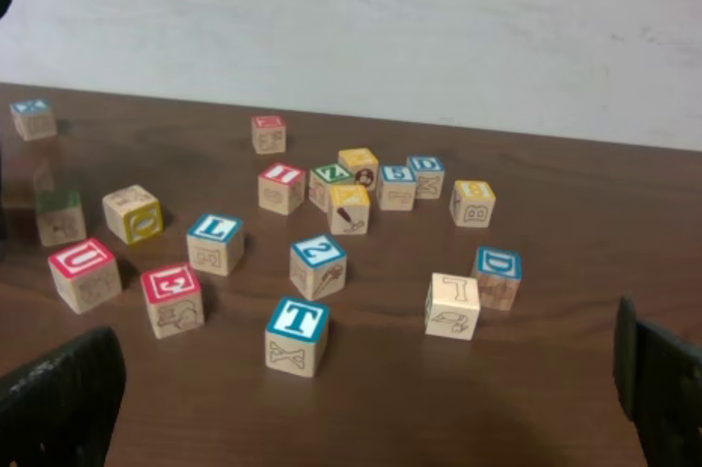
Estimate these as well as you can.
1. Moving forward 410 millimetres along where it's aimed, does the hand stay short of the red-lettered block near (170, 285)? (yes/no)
no
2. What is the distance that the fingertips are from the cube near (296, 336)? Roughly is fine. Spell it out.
one hundred eighty-seven millimetres
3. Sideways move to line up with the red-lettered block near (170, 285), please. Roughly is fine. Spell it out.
one hundred twenty millimetres to the left
